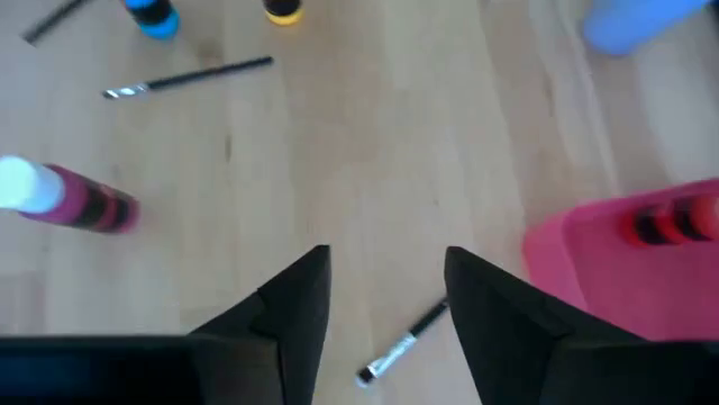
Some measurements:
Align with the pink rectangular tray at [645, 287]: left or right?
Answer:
right
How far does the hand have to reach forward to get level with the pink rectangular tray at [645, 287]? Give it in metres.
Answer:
0.16 metres
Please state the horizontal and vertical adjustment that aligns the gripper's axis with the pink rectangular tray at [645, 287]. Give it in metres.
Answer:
right by 0.23 metres, down by 0.12 metres
